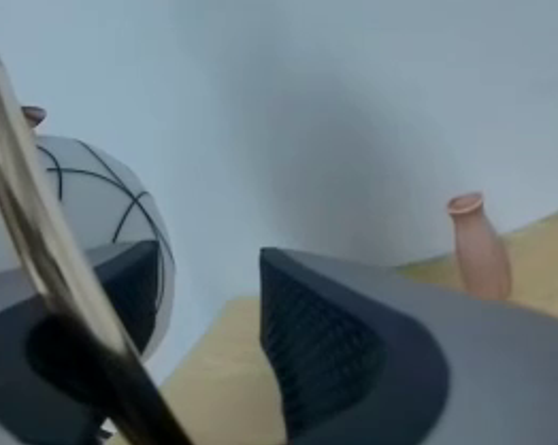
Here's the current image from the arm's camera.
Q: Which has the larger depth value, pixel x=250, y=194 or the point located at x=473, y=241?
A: pixel x=250, y=194
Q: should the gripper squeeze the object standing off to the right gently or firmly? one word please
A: gently
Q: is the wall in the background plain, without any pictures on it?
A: yes, it's plain
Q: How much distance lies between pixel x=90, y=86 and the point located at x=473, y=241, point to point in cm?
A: approximately 78 cm
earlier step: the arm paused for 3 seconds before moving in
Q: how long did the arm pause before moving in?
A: it paused for 3 seconds.
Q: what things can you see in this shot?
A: pinkish vase, white rounded object with dark lines, shiny metallic rod, gripper fingers, tan surface, pale wall
